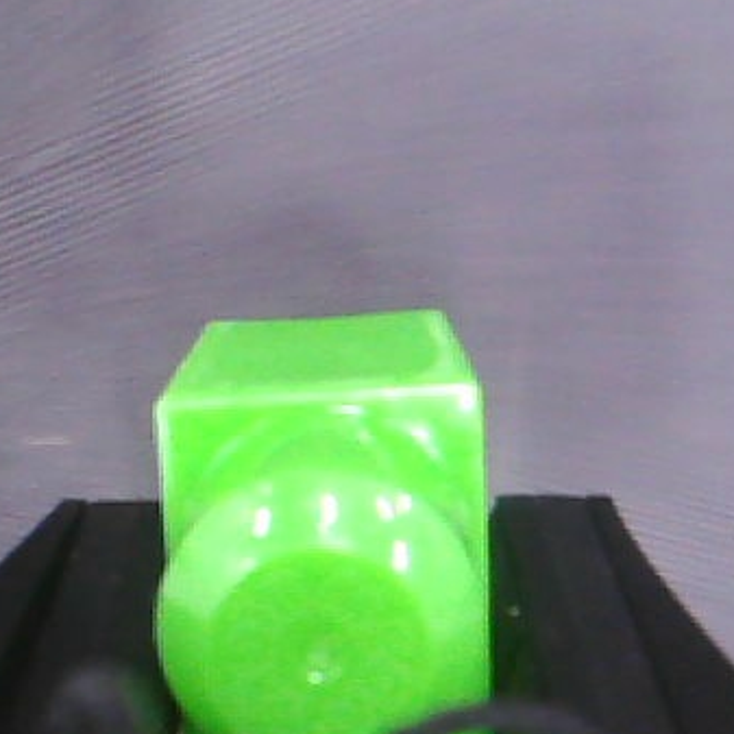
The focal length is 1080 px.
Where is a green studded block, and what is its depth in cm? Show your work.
Location: (323, 423)
Endpoints: (163, 578), (489, 569)
Size in pixels = √((489 - 163)² + (578 - 569)²) = 326 px
Physical size ≈ 2.8 cm
Depth = focal length × physical size / size in pixels = 1080 × 2.8 / 326 = 9.3 cm
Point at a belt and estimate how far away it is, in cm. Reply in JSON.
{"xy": [301, 53], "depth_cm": 17.0}
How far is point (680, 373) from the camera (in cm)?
17.5
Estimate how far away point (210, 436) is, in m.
0.097
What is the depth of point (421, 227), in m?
0.172
